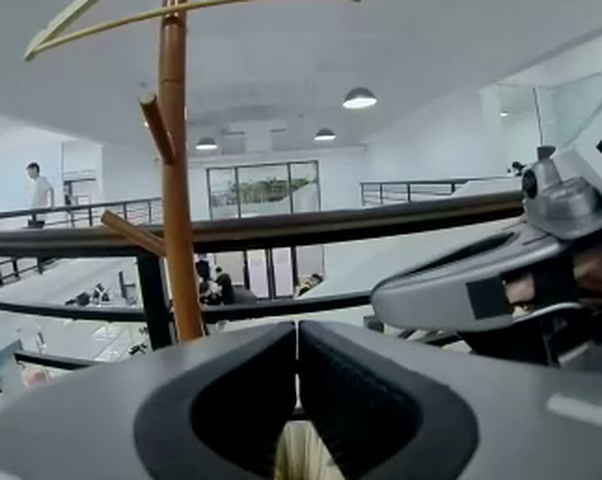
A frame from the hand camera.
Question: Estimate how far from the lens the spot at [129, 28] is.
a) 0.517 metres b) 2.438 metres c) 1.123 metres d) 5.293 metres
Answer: b

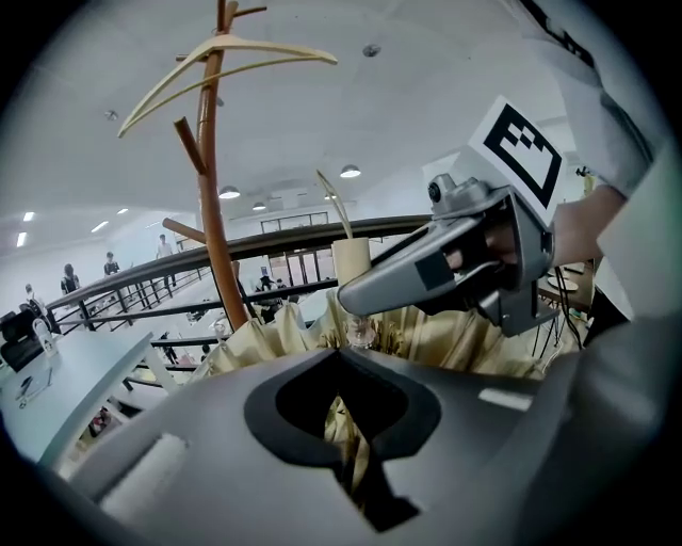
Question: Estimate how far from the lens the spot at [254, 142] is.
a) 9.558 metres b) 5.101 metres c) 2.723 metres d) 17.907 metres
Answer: c

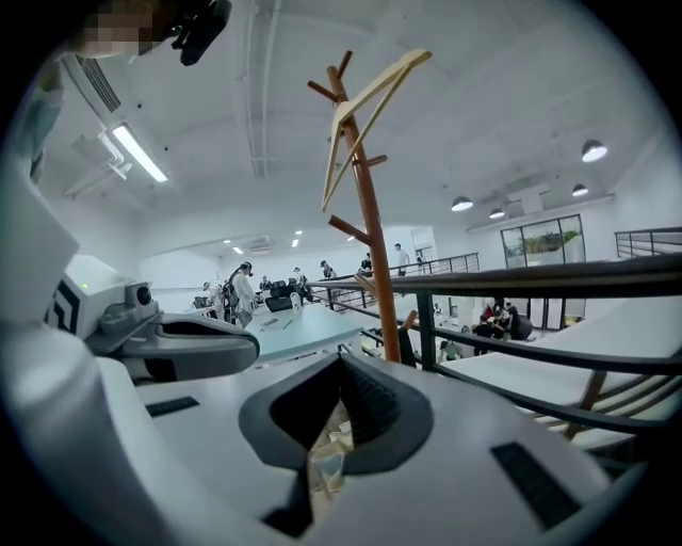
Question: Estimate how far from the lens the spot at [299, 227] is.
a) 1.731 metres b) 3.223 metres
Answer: b

